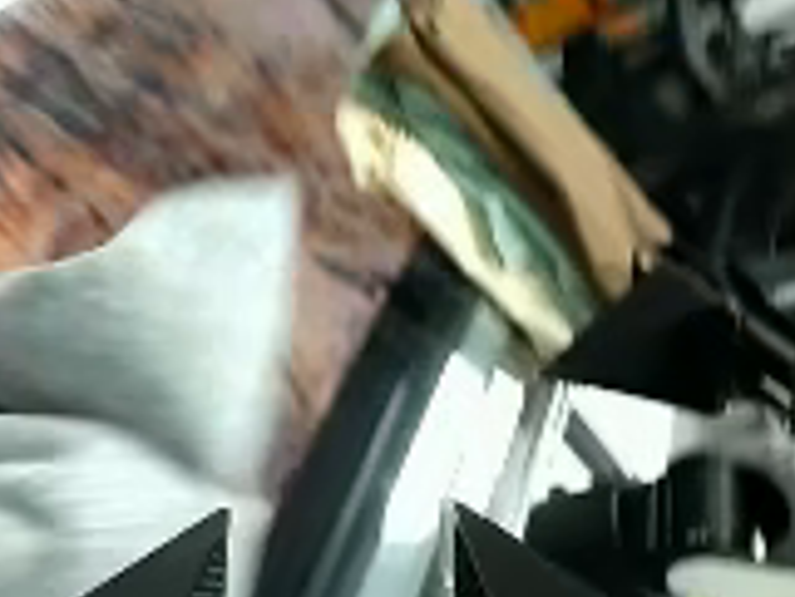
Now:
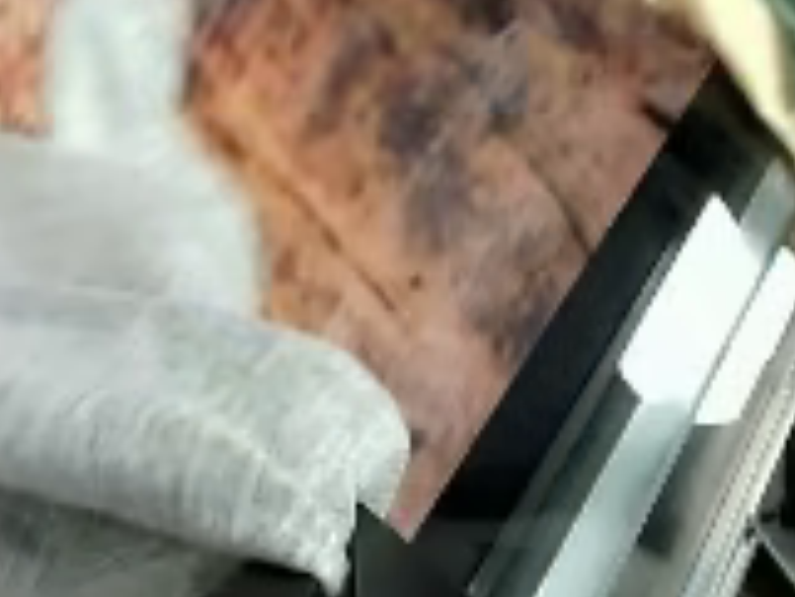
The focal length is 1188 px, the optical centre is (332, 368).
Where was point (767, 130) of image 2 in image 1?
[472, 283]
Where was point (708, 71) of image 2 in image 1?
[417, 239]
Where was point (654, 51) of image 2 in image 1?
[370, 221]
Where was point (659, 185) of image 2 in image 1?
[386, 334]
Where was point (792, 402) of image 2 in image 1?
[525, 505]
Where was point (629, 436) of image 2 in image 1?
[393, 546]
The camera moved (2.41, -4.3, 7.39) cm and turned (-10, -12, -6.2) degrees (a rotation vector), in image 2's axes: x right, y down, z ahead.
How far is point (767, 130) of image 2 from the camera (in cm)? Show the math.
Same point in image 1: (472, 283)
Lens distortion: small
With the camera's turn undone = (472, 283) rotated by (10, 12, 6.2) degrees = (764, 91)
Parallax in y = 91 - 130 = -39 px
Pixels from centre = 91 - 368 = -277 px
Depth = (focal length * move down - pixels from centre * move ahead) / parallax = (1188 * (-4.3) - (-277) * 7.39) / (-39) = (-5108.4 - (-2047.03)) / (-39) = -3061.37 / (-39) = 78.5 cm
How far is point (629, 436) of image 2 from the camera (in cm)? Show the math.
Same point in image 1: (393, 546)
Lens distortion: small
With the camera's turn undone = (393, 546) rotated by (10, 12, 6.2) degrees = (638, 359)
Parallax in y = 359 - 436 = -77 px
Pixels from centre = 359 - 368 = -9 px
Depth = (focal length * move down - pixels from centre * move ahead) / parallax = (1188 * (-4.3) - (-9) * 7.39) / (-77) = (-5108.4 - (-66.51)) / (-77) = -5041.89 / (-77) = 65.5 cm
